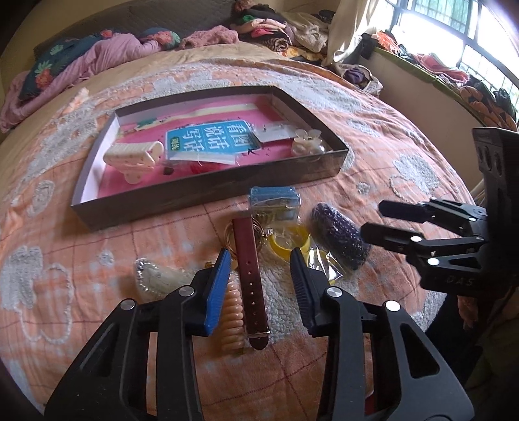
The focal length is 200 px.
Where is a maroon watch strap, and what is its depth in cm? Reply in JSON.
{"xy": [256, 325], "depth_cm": 11.4}
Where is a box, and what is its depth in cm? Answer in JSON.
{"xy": [101, 202], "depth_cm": 13.7}
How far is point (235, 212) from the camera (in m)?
0.19
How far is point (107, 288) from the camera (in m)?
0.12
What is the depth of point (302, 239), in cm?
17.5
